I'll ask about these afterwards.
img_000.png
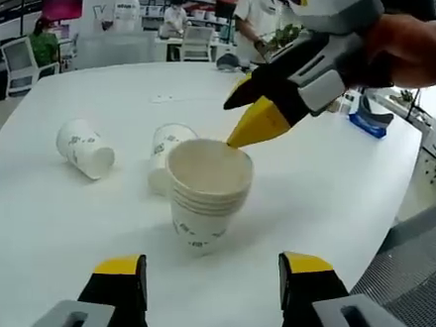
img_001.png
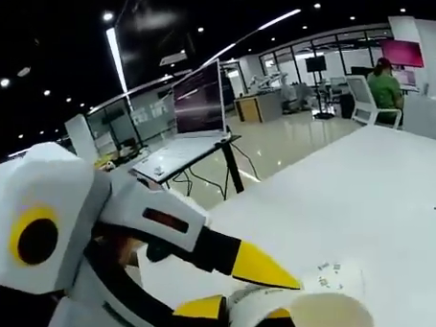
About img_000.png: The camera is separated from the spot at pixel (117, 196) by 25.7 centimetres.
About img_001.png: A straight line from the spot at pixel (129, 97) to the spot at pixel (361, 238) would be 632.8 centimetres long.
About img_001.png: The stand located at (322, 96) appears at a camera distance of 426.9 centimetres.
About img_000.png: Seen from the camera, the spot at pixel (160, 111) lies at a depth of 48.5 centimetres.
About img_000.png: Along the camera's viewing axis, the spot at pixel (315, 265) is 8.7 centimetres out.
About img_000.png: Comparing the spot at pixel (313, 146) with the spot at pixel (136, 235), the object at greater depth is the spot at pixel (313, 146).
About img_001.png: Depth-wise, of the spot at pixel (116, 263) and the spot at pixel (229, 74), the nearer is the spot at pixel (116, 263).
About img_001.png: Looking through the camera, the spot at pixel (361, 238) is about 28.7 centimetres away.
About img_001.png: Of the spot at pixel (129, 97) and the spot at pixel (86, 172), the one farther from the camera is the spot at pixel (129, 97).
